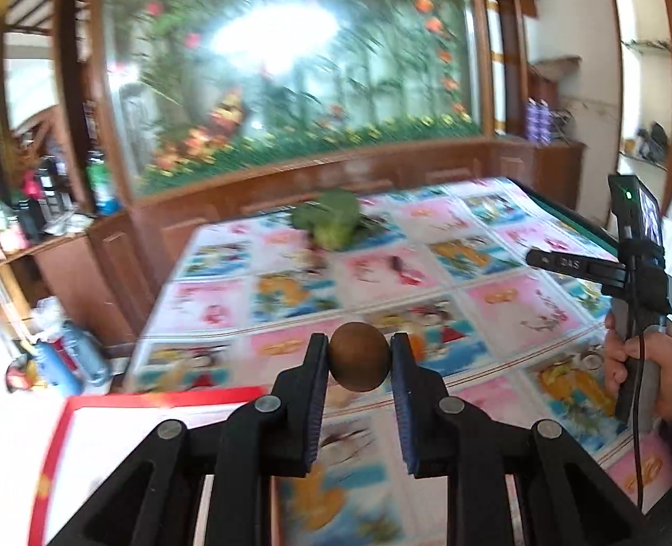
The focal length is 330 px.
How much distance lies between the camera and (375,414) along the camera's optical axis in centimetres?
27.3

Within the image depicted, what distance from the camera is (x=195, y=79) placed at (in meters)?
1.07

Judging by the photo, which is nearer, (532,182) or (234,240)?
(234,240)

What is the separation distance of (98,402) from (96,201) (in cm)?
127.9

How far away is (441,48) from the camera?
1174 mm

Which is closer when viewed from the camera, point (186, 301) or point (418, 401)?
point (418, 401)

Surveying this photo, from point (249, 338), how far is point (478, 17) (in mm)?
1623

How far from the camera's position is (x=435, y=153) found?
4.352 feet

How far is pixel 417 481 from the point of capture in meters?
0.21

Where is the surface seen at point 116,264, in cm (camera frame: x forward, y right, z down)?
(122.0, -99.1, -2.9)

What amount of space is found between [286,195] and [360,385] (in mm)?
1272

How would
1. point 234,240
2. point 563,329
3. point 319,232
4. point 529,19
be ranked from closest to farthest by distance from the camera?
1. point 563,329
2. point 319,232
3. point 234,240
4. point 529,19

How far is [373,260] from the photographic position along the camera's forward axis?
501 mm

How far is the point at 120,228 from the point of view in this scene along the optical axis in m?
1.20

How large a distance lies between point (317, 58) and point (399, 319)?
1217 mm

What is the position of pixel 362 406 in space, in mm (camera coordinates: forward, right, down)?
(283, 23, 124)

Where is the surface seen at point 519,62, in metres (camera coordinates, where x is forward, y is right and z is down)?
(1.176, 0.901, -1.051)

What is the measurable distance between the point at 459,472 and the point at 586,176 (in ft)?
6.13

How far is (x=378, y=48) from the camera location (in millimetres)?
1150

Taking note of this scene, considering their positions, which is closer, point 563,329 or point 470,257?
point 563,329

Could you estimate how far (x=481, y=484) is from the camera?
0.05 meters

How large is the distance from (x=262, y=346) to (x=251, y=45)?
1.24 meters

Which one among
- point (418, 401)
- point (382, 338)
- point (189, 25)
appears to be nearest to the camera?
point (418, 401)
